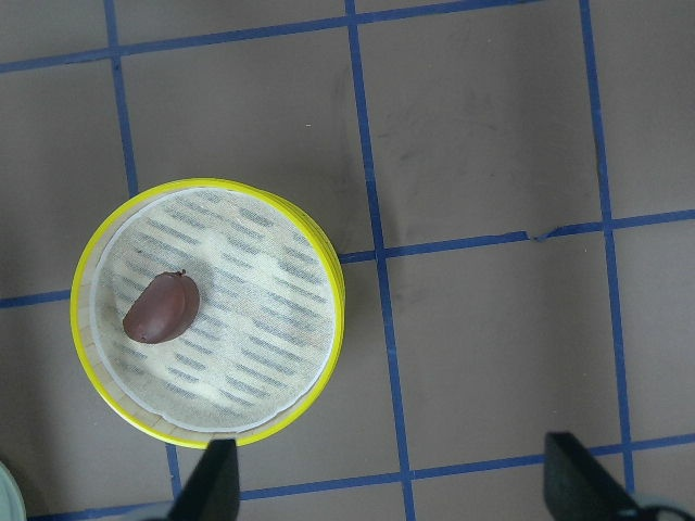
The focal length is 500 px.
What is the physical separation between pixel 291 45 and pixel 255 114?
77 millimetres

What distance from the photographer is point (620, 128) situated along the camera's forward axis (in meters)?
0.508

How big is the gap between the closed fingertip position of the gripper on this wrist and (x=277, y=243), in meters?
0.291

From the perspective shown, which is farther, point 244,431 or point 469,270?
point 469,270

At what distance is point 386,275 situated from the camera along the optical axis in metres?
0.518

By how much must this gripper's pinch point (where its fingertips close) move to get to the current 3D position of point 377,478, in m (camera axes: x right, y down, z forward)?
(0.018, 0.171, 0.374)

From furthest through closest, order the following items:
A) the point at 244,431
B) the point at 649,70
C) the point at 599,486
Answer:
the point at 649,70
the point at 244,431
the point at 599,486

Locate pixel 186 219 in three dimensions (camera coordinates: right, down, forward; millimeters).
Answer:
(-139, -37, 432)

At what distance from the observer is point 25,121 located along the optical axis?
1.659 ft

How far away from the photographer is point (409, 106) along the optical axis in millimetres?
506

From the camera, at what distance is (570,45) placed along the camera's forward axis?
0.502 m

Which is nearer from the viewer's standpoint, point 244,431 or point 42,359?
point 244,431

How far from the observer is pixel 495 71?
0.504 m

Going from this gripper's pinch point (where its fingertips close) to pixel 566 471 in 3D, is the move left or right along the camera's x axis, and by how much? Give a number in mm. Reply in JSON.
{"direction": "right", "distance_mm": 44}

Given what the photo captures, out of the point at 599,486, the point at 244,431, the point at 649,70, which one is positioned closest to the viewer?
the point at 599,486

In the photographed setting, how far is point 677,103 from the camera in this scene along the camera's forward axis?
1.662ft

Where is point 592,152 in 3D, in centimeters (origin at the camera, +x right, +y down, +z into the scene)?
(24.7, -11.1, 51.0)

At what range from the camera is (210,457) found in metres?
0.132

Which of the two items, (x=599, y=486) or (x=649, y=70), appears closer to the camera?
(x=599, y=486)

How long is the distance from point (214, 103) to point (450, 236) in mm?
273

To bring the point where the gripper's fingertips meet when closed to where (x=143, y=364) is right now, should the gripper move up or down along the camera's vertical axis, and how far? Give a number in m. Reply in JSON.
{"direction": "down", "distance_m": 0.031}

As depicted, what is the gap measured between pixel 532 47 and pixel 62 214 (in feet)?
1.653

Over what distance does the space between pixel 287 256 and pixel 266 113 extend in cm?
16.5

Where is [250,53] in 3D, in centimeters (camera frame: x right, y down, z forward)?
(-9.8, -20.8, 50.1)

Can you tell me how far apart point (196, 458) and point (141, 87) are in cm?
38.6

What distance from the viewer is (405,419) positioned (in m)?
0.530

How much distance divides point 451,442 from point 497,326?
133 millimetres
